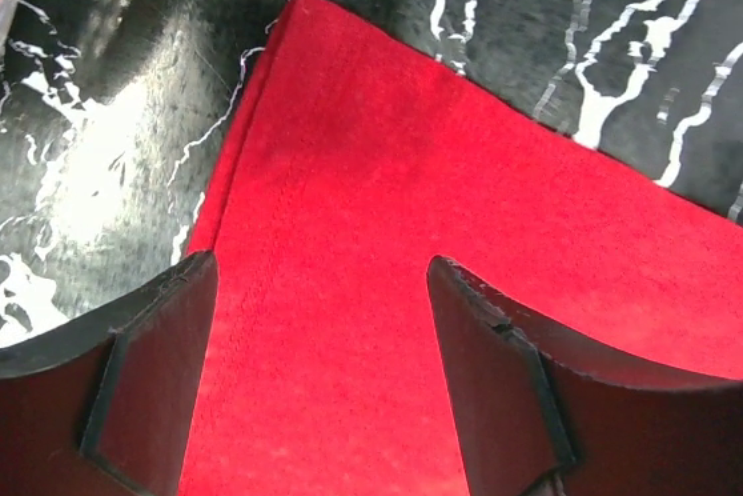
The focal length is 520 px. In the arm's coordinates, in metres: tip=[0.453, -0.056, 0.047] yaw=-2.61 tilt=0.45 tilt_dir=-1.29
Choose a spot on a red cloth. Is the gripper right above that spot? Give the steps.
Red cloth: at (370, 163)
Going straight down, the gripper lands at: (312, 216)
Offset right in the image ≈ 0.019 m
Offset up in the image ≈ 0.019 m
Image right, in the arm's axes = (cos(yaw), sin(yaw)) = (cos(-2.61), sin(-2.61)) = (-0.862, -0.507)
Image up, in the arm's axes = (-sin(yaw), cos(yaw)) = (0.507, -0.862)
Move = offset right × image right + offset up × image up = 0.019 × (-0.862, -0.507) + 0.019 × (0.507, -0.862) = (-0.007, -0.026) m
Goal = tip + move = (0.453, -0.056) + (-0.007, -0.026) = (0.446, -0.082) m
Length of the move = √((-0.007)² + (-0.026)²) = 0.027 m
Lined up (within 0.02 m)? 0.027 ≥ 0.02, so no
